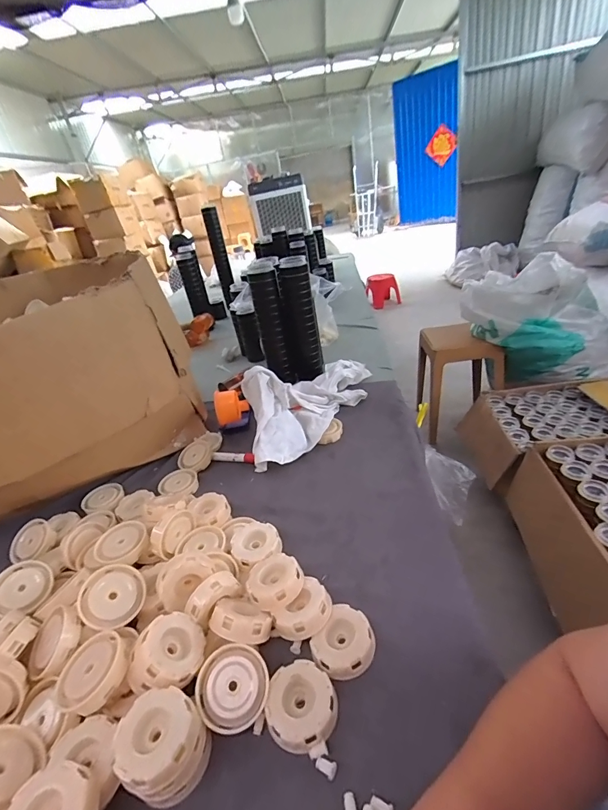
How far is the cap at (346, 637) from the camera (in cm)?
39.2
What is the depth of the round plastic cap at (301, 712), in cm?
35.4
